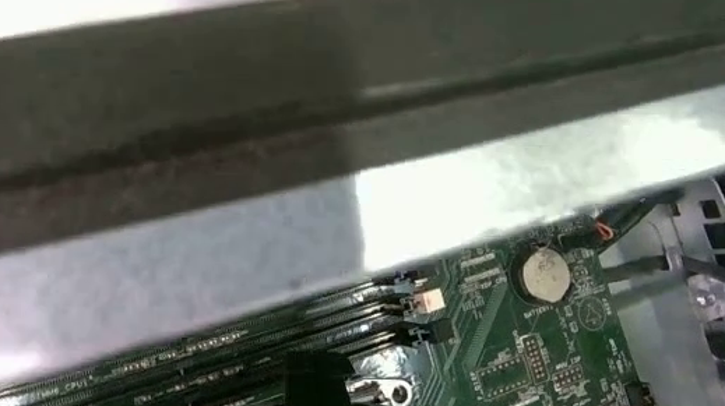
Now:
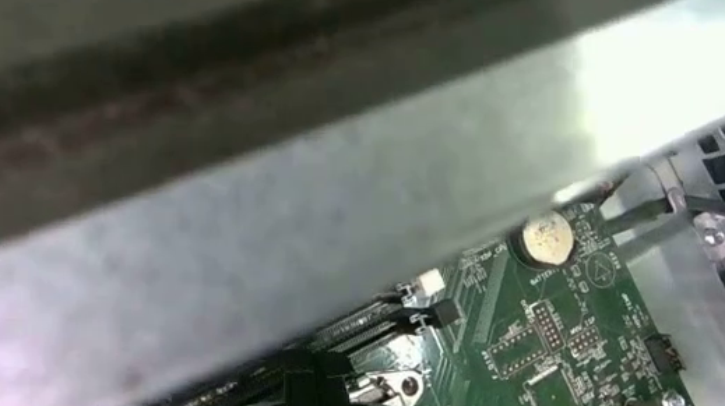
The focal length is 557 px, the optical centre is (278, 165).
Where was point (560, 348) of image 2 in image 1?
[544, 380]
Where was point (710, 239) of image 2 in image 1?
[701, 300]
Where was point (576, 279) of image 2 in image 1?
[567, 319]
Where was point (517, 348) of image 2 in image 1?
[504, 374]
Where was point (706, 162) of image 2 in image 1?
[706, 227]
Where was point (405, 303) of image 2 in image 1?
[406, 317]
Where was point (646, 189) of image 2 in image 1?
[646, 244]
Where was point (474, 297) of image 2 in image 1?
[470, 322]
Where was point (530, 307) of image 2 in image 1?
[520, 338]
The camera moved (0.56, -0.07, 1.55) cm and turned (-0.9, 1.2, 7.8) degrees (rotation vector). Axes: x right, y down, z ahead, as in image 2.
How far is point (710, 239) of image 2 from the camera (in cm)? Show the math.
Match in image 1: (701, 300)
Lens distortion: small
Corrected for the turn = (701, 300) rotated by (0.9, -1.2, -7.8) degrees = (695, 232)
Disparity in x = 695 - 710 = -15 px
Pixels from centre = 695 - 278 = 417 px
Depth = (focal length * move right - pixels from centre * move ahead) / disparity = (557 * 0.56 - 417 * 1.55) / (-15) = (311.92 - 646.35) / (-15) = -334.43 / (-15) = 22.3 cm
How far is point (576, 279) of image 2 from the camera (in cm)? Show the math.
Match in image 1: (567, 319)
Lens distortion: small
Corrected for the turn = (567, 319) rotated by (0.9, -1.2, -7.8) degrees = (569, 269)
Disparity in y = 269 - 279 = -10 px
Pixels from centre = 269 - 165 = 104 px
Depth = (focal length * move down - pixels from centre * move ahead) / disparity = (557 * (-0.07) - 104 * 1.55) / (-10) = (-38.99 - 161.2) / (-10) = -200.19 / (-10) = 20.0 cm
